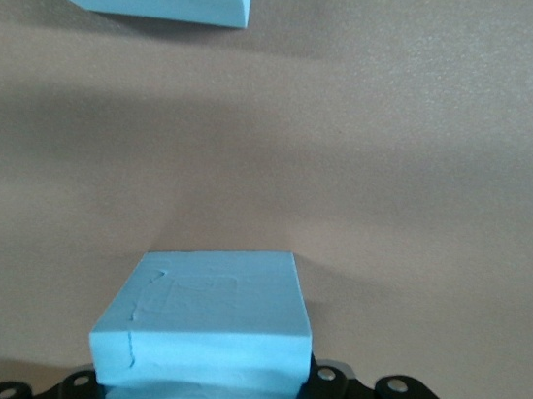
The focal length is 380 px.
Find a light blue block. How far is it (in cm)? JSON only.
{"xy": [218, 318], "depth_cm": 10.5}
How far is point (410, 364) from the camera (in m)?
0.167
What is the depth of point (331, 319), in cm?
16.3
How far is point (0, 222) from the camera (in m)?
0.159
